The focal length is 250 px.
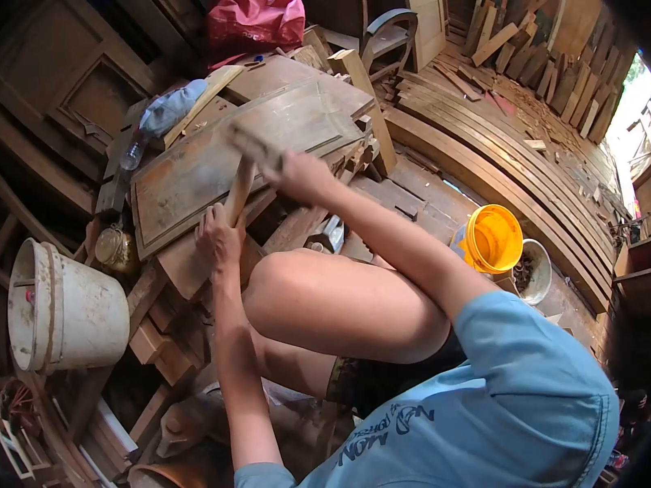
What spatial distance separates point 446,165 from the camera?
1.199 m

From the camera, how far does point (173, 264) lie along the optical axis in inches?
18.19

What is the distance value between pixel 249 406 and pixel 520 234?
1.051 m

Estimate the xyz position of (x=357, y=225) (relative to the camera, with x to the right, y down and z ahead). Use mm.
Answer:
(45, -25, 347)

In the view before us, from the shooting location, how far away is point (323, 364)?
0.474 meters

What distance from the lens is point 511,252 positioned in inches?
32.79

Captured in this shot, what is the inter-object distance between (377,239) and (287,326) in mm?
168

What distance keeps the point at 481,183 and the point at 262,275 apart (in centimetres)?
130.7

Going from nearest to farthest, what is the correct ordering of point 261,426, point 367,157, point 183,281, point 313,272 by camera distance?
point 313,272
point 261,426
point 183,281
point 367,157

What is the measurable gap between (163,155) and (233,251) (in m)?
0.379

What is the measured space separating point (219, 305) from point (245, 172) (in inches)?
10.06

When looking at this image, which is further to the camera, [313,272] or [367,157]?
[367,157]

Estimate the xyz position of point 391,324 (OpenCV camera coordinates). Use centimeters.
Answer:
(7.5, 8.9, 26.4)

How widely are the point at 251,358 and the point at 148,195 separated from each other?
45.8 cm

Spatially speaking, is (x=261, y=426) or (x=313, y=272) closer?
(x=313, y=272)

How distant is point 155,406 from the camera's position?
535 millimetres

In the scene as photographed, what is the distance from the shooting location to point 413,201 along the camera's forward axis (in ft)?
3.957

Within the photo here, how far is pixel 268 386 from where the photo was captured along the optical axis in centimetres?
96.0

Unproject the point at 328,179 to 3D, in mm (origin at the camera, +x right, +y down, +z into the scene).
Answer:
(6, -100, 378)

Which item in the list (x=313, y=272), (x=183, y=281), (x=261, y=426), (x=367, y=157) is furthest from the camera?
(x=367, y=157)

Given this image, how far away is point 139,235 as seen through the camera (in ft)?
1.530

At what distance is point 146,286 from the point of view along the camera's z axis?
0.491 metres
